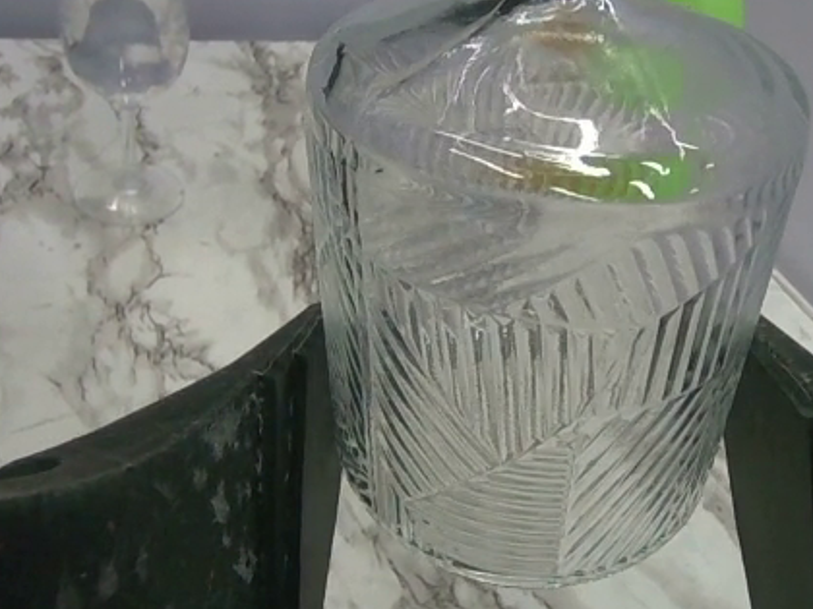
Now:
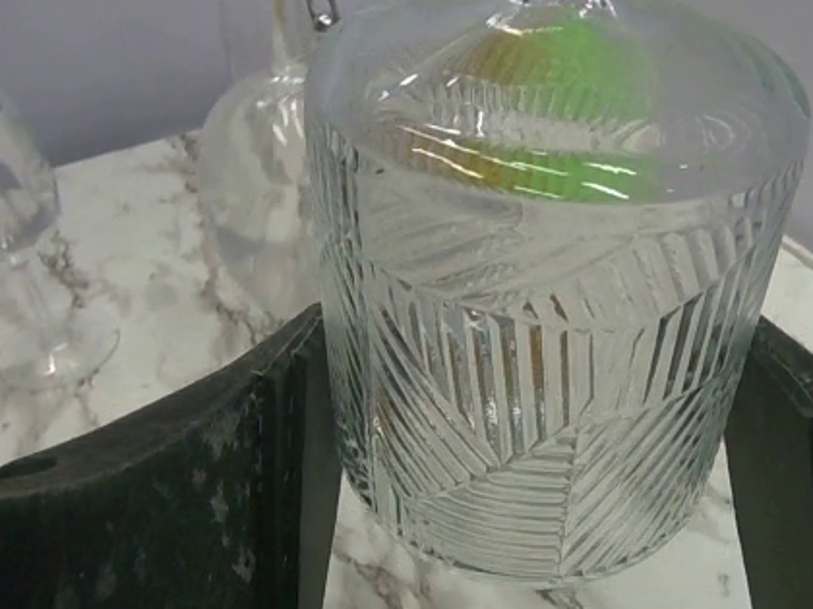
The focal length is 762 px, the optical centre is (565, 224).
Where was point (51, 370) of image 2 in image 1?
[119, 209]
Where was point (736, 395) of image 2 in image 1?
on the gripper
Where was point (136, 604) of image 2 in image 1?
on the gripper
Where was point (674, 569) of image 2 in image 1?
hidden
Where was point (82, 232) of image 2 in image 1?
[154, 102]
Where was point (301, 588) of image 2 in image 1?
on the gripper
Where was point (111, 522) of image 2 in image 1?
on the gripper
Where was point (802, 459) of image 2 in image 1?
on the gripper
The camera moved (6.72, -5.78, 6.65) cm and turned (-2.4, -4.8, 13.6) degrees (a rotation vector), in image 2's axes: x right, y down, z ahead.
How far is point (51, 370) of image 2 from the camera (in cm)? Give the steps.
In image 1: (119, 209)
Lens distortion: too large to triangulate
Depth ≈ 47.5 cm
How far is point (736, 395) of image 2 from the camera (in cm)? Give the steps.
In image 1: it moves with the camera, so can't triangulate
Depth ≈ 11.9 cm
